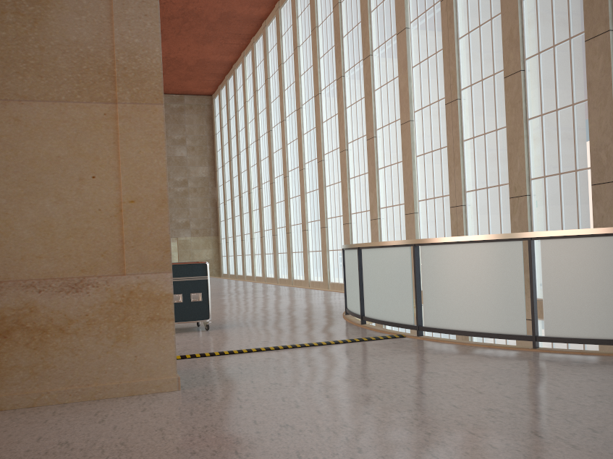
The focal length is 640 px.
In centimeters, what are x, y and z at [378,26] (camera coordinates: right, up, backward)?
(300, 847, -2703)

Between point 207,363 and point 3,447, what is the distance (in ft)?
13.8

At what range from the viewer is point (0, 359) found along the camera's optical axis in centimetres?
726

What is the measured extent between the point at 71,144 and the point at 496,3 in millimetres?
15428

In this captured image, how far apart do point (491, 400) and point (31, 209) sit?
218 inches

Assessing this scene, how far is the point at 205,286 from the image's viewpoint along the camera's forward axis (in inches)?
557

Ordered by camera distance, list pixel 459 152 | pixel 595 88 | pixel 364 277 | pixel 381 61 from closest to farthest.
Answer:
pixel 364 277, pixel 595 88, pixel 459 152, pixel 381 61

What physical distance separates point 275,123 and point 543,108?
26.8 m

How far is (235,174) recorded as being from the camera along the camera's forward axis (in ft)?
180

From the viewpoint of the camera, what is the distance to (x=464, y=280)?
34.3 ft

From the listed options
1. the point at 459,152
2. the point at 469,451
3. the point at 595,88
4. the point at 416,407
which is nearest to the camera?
the point at 469,451

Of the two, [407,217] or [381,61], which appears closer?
[407,217]

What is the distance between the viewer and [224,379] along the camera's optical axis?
841 centimetres

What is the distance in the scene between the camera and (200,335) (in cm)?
1343

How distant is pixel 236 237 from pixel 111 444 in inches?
1966

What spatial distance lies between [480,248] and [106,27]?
631 cm

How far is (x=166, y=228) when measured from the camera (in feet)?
25.9

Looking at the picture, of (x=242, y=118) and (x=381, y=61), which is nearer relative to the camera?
(x=381, y=61)

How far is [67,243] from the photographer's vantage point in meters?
7.57

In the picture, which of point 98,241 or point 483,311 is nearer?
point 98,241

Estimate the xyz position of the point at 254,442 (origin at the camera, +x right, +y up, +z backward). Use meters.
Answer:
(-0.45, -1.84, -5.45)

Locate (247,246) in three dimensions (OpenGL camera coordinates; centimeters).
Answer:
(-477, -136, -5164)

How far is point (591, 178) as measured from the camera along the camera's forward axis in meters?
15.5
